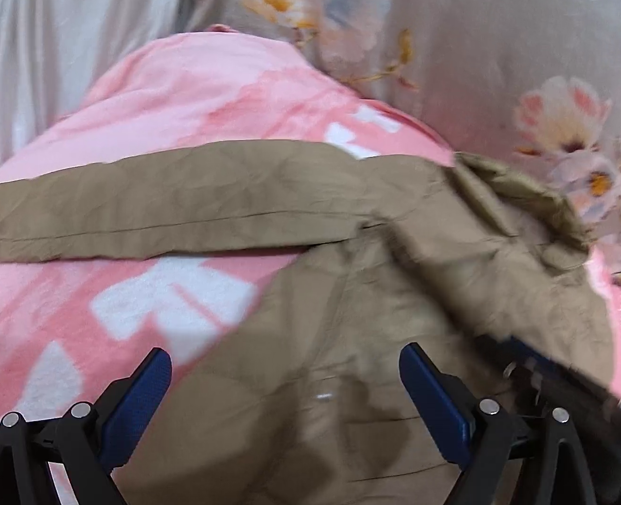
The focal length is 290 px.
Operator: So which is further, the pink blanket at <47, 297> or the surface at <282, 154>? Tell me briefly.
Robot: My answer is the surface at <282, 154>.
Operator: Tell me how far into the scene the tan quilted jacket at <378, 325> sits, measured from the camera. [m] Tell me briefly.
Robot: Around 0.198 meters.
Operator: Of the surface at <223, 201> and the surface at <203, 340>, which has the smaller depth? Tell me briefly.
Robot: Looks like the surface at <203, 340>.
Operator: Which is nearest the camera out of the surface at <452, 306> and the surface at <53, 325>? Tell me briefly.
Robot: I'd say the surface at <53, 325>.
